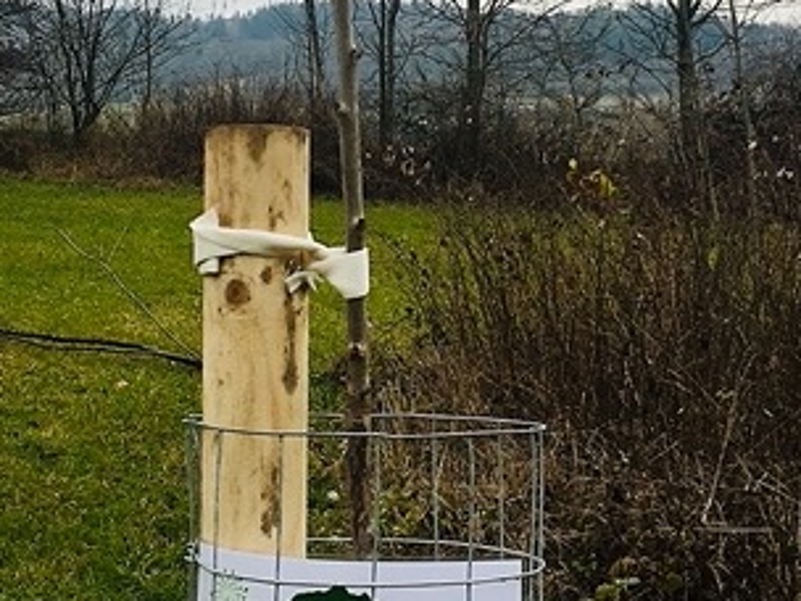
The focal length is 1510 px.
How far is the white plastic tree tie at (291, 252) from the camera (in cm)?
164.9
